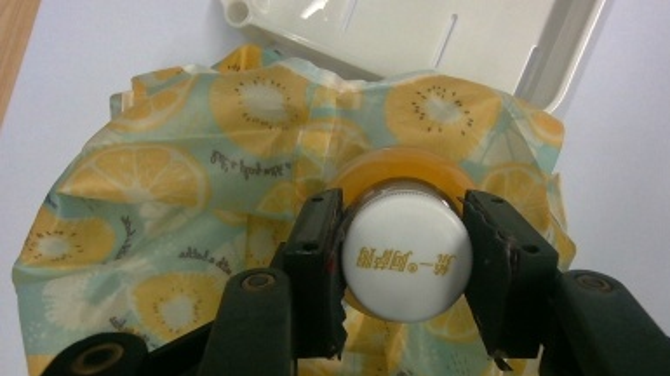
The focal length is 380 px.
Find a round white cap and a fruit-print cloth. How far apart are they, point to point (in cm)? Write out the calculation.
Round white cap: pixel (406, 253), depth: about 9.0 cm
Fruit-print cloth: pixel (228, 138), depth: about 15.0 cm
Gap in the image plane: about 7.5 cm
Depth gap = 15.0 - 9.0 = 6.0 cm
Straight-line distance = sqrt(gap in the image plane^2 + depth gap^2) = sqrt(7.5^2 + 6.0^2) = 9.6 cm
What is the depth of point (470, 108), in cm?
14.4
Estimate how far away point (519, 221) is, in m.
0.087
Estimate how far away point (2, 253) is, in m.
0.268
